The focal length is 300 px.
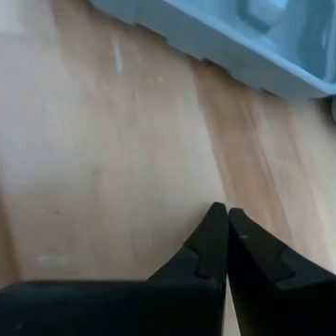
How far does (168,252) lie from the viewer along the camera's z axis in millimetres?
107

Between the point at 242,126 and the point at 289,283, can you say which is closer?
the point at 289,283

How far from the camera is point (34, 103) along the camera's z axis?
0.100 meters

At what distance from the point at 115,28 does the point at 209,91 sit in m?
0.042

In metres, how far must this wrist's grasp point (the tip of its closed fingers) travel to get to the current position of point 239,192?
0.017

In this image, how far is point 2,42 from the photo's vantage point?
100 mm

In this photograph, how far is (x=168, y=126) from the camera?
0.377 feet

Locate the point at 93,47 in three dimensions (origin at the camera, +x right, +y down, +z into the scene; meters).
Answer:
(-0.026, -0.043, 0.111)

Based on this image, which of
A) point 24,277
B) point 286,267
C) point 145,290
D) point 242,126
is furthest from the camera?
point 242,126

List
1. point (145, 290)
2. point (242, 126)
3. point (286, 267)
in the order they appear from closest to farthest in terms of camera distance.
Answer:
point (145, 290)
point (286, 267)
point (242, 126)

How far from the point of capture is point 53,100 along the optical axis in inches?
4.02

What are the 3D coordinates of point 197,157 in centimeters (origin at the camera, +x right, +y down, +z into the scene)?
(1.2, -0.4, 11.6)

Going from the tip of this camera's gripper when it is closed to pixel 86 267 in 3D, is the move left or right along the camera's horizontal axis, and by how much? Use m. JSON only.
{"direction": "left", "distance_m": 0.048}

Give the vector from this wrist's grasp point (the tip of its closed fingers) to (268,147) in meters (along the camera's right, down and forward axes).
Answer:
(0.022, -0.029, 0.021)

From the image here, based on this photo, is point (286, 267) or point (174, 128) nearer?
point (286, 267)

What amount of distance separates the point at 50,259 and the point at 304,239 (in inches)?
3.97

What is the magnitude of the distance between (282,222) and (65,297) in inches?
4.24

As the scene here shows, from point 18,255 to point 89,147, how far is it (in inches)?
1.51

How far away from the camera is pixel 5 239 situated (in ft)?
0.302

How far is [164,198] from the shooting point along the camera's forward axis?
110 mm

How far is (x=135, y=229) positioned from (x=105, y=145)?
3.0 centimetres

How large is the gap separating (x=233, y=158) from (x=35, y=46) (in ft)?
0.264

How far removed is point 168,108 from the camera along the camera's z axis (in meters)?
0.116

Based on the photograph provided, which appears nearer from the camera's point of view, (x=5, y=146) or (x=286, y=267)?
(x=286, y=267)

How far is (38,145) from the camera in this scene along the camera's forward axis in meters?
0.098

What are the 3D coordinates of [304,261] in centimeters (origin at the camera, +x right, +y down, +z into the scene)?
(3.0, 2.1, 6.3)

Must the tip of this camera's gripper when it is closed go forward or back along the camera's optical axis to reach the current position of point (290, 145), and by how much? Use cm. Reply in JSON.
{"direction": "forward", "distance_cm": 2.5}
